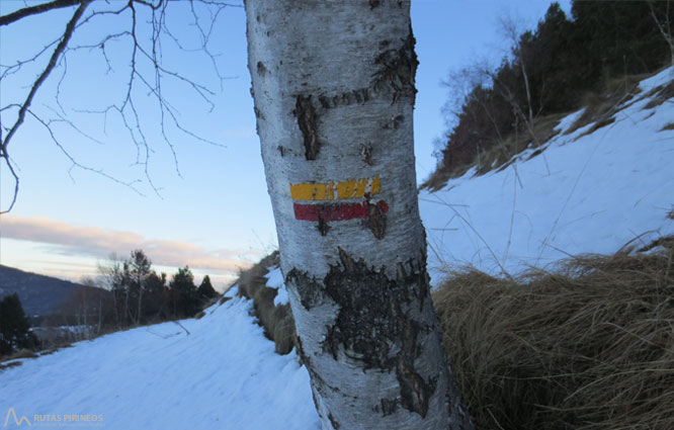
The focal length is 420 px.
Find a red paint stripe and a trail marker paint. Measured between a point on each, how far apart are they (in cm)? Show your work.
Red paint stripe: at (335, 210), depth ≈ 45.9 cm
Trail marker paint: at (334, 197), depth ≈ 45.8 cm
Offset across the image ≈ 1.4 cm
Depth offset = 45.9 − 45.8 = 0.1 cm
Straight-line distance = √(offset across the image² + depth offset²) = √(1.4² + 0.1²) = 1.4 cm
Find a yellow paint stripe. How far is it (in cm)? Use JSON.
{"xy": [336, 189], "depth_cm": 45.7}
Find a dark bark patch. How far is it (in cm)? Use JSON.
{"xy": [374, 323], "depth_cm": 47.2}
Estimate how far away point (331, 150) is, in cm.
45.2
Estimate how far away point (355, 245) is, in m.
0.462
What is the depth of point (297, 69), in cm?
44.7
